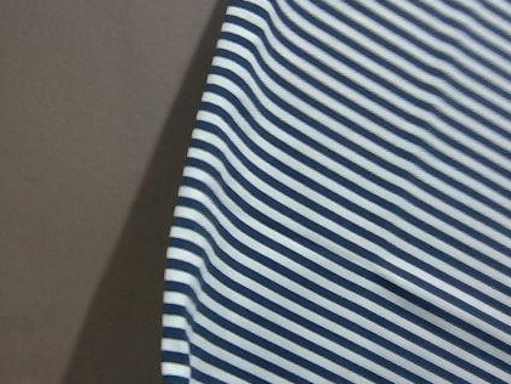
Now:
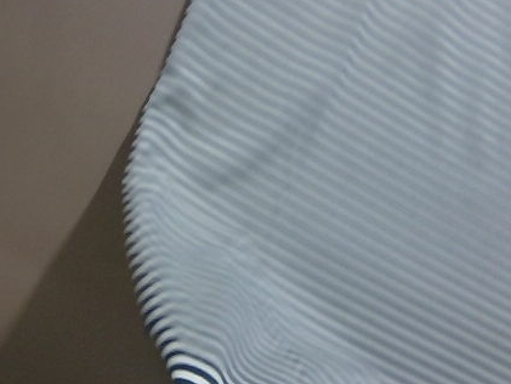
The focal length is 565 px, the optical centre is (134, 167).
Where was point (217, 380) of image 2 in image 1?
out of view
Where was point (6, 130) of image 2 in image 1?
[51, 239]
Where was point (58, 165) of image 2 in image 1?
[129, 278]
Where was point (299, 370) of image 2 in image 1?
out of view
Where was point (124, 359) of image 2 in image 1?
out of view
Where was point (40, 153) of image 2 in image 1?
[101, 265]
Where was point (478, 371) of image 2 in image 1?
out of view
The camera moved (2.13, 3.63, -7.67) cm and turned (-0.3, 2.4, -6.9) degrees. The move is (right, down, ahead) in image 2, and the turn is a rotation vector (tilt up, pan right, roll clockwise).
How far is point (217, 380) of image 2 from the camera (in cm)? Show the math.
Match in image 1: out of view, so can't triangulate
Estimated depth ≈ 21.8 cm
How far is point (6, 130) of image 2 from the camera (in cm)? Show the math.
Match in image 1: (51, 239)
Lens distortion: small
Corrected for the turn = (51, 239) rotated by (0.3, -2.4, 6.9) degrees = (19, 225)
Shift in y = 225 - 130 = 95 px
Pixels from centre = 225 - 167 = 58 px
Depth = (focal length · move down - pixels from centre · move ahead) / shift = (565 · 3.63 - 58 · (-7.67)) / 95 = (2050.95 - (-444.86)) / 95 = 2495.81 / 95 = 26.3 cm
